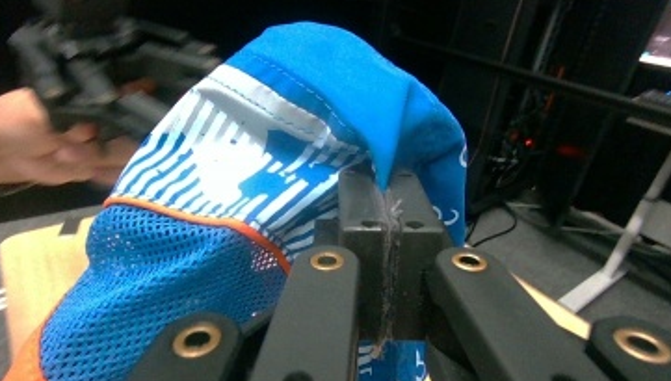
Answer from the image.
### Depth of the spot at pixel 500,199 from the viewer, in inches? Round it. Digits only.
81

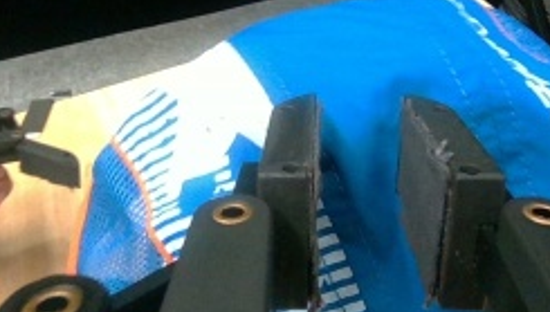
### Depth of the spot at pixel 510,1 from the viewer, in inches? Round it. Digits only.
58

